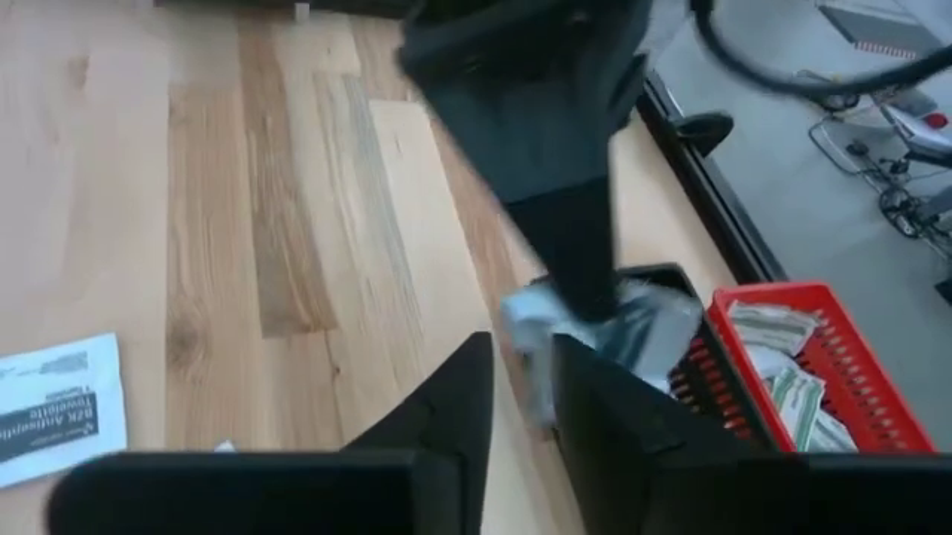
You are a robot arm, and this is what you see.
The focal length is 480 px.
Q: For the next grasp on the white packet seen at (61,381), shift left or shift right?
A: Left
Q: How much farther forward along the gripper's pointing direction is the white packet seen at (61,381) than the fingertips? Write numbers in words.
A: Three inches
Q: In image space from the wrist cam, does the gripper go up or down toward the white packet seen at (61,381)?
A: Down
